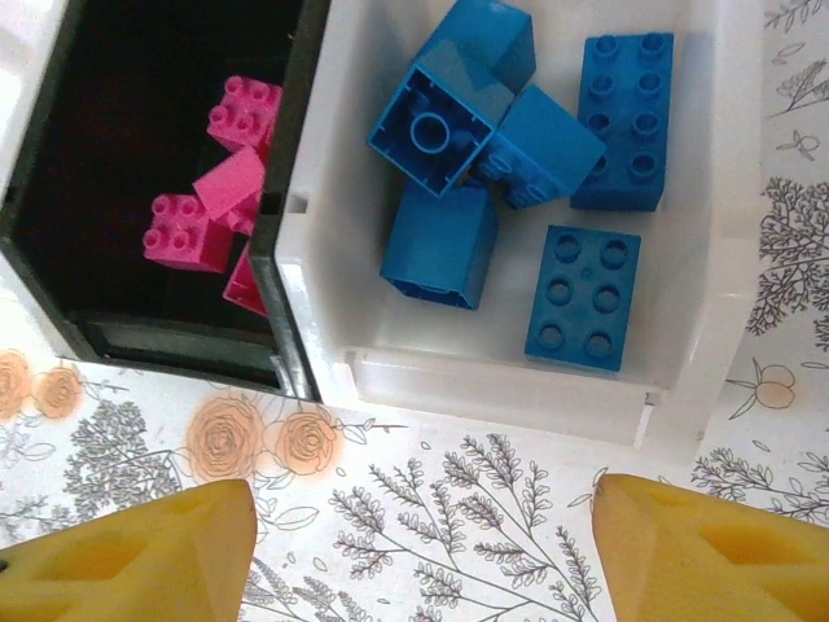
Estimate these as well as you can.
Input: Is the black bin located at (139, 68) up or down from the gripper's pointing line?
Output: Up
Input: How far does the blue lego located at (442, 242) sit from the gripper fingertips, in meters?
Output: Approximately 0.104 meters
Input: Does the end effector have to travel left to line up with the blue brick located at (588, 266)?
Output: No
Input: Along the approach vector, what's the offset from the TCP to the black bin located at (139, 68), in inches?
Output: Approximately 6.9 inches
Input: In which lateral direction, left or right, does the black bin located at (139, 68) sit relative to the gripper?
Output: Left
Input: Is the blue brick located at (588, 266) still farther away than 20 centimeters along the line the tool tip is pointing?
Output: No
